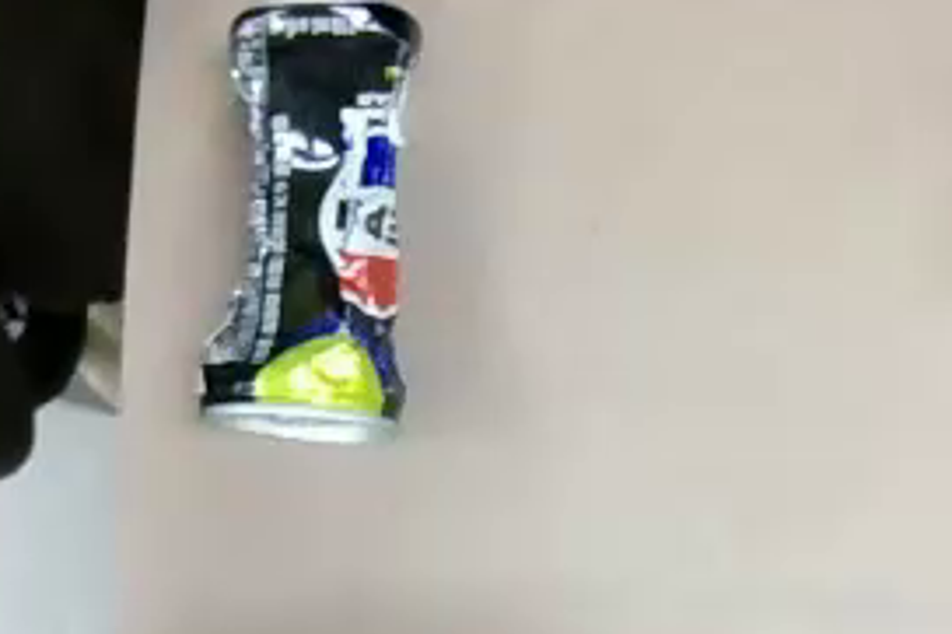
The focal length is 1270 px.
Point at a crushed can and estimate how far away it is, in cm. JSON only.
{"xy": [316, 225], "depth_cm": 29.8}
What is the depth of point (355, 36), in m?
0.30
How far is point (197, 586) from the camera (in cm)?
34.2
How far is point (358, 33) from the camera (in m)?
0.30
